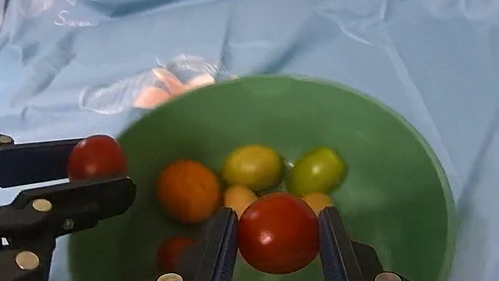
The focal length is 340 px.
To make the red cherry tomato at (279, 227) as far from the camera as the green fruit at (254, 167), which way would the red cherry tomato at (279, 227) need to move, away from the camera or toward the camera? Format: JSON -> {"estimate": "away from the camera"}
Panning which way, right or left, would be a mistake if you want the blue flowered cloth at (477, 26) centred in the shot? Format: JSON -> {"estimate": "left"}
